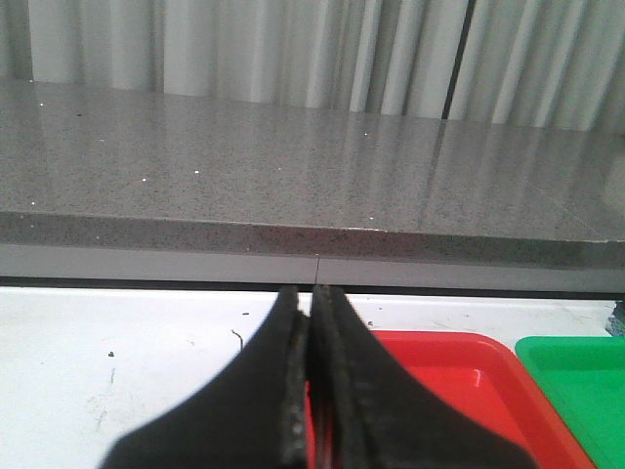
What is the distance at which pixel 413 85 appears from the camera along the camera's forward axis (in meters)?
1.137

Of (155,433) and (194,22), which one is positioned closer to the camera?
(155,433)

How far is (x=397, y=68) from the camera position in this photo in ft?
3.602

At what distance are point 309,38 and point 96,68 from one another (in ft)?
1.575

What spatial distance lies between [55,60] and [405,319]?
0.943 meters

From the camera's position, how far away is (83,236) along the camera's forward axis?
54.8 centimetres

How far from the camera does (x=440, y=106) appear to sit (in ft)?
3.762

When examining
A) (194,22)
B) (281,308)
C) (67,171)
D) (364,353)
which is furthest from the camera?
(194,22)

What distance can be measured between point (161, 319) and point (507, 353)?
37.1 centimetres

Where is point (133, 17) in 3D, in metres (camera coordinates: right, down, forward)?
(-0.384, -0.417, 1.030)

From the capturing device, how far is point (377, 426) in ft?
0.212

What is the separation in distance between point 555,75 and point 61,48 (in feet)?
3.665

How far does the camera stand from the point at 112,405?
0.424 metres

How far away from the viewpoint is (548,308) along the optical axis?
63.9cm

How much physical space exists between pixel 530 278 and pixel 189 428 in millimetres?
658

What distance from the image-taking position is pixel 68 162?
0.665 m

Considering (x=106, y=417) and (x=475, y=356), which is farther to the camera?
(x=475, y=356)

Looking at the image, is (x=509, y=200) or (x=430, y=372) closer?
(x=430, y=372)

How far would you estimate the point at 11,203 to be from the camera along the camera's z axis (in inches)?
21.31

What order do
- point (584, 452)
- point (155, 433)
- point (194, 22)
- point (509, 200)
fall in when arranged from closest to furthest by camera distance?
point (155, 433), point (584, 452), point (509, 200), point (194, 22)

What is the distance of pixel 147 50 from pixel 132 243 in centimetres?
67.3

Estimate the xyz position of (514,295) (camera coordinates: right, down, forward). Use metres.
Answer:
(0.272, 0.112, 0.654)

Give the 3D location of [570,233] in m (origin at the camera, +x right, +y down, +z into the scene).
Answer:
(0.339, 0.027, 0.636)
